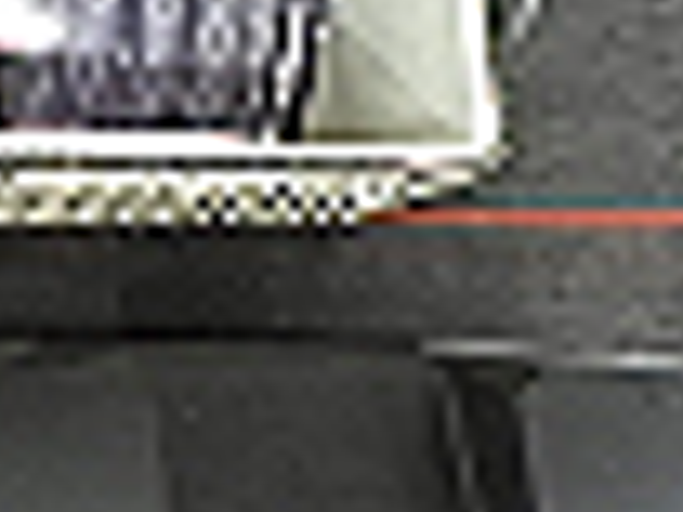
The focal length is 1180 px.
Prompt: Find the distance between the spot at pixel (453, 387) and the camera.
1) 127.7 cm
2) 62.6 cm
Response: 2)

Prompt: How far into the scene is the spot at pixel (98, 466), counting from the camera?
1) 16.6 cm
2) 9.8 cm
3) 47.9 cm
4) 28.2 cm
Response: 3)

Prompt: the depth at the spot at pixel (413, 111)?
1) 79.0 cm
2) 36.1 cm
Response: 1)

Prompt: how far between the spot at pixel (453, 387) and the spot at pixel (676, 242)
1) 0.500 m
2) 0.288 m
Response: 1)

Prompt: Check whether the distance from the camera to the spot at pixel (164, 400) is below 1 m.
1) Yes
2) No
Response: 1)

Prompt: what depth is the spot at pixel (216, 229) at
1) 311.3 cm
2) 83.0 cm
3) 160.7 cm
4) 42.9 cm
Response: 2)

